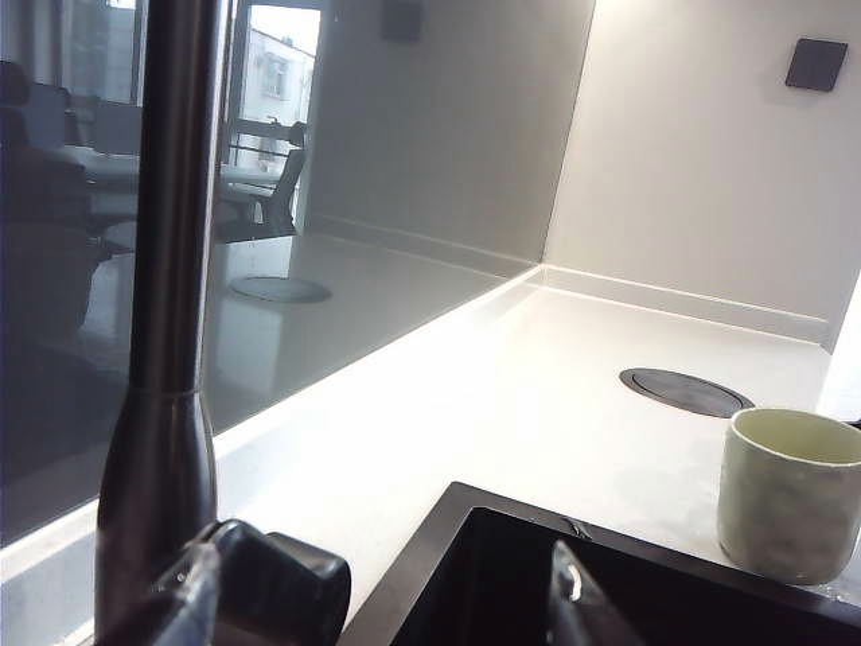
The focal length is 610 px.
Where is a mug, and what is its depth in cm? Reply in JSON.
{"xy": [790, 474], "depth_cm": 39.5}
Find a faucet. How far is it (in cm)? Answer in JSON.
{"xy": [271, 586], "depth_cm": 17.7}
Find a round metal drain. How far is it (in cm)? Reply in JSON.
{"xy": [674, 389], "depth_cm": 79.1}
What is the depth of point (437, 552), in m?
0.384
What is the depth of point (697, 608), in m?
0.403
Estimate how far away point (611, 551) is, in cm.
41.5
